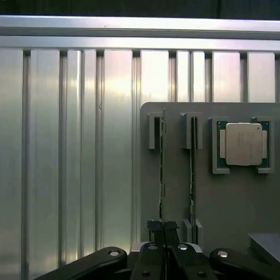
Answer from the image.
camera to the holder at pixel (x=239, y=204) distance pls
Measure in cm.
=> 23.8 cm
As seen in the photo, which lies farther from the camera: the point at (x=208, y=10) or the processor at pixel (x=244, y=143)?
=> the point at (x=208, y=10)
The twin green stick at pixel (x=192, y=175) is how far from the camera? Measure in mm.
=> 233 mm
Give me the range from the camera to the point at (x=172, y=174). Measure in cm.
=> 24.0 cm
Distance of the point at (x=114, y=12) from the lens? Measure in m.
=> 1.122 m
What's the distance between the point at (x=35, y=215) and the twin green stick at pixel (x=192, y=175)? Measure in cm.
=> 17.3 cm
